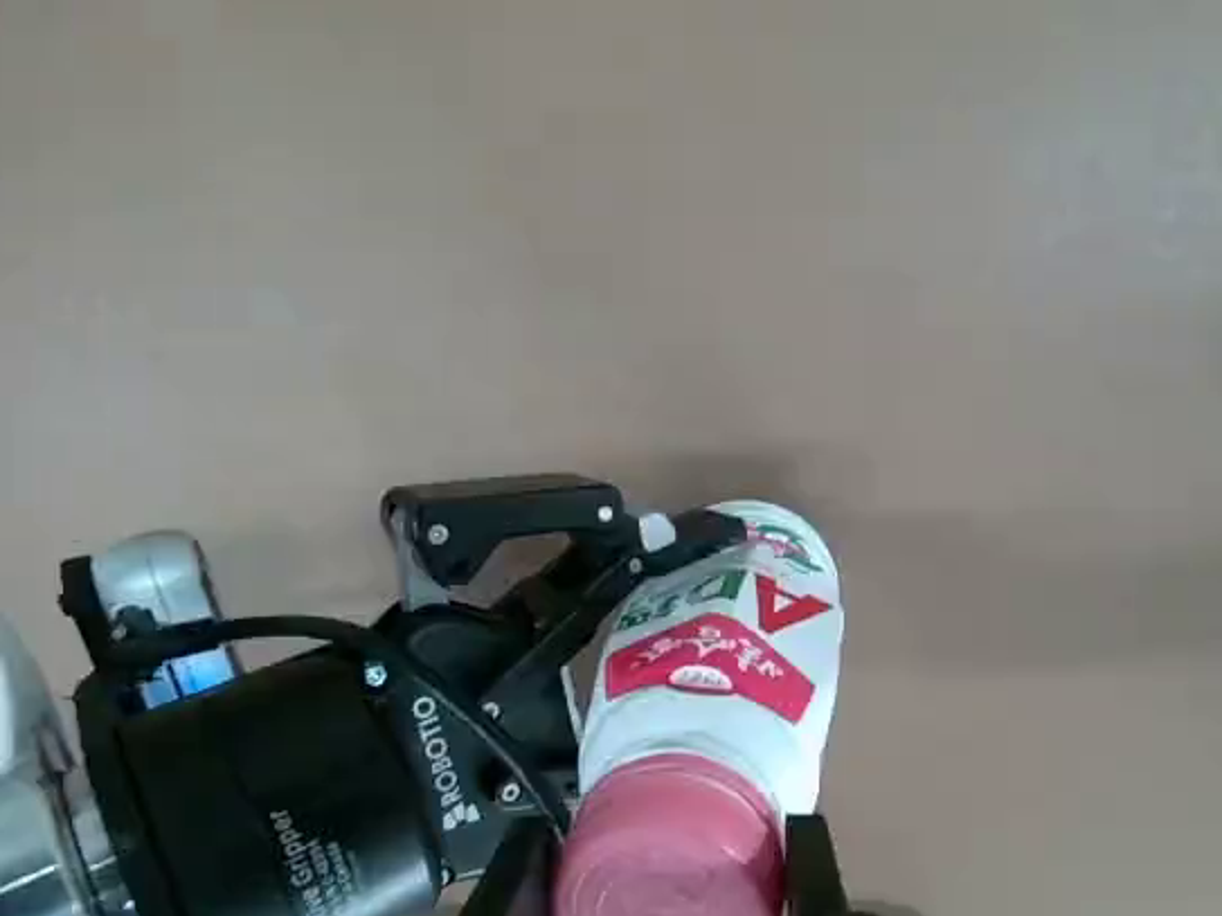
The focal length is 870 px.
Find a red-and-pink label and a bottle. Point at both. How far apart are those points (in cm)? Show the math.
Red-and-pink label: pixel (712, 653), depth ≈ 18.9 cm
Bottle: pixel (712, 703), depth ≈ 17.5 cm
Difference in the image plane ≈ 0.8 cm
Depth difference = 18.9 - 17.5 = 1.4 cm
Total distance = √(difference in the image plane² + depth difference²) = √(0.8² + 1.4²) = 1.6 cm
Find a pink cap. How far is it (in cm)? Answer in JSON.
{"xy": [671, 865], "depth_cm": 14.3}
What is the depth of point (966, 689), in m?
0.334
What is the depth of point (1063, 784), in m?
0.338
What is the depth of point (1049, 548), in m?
0.319
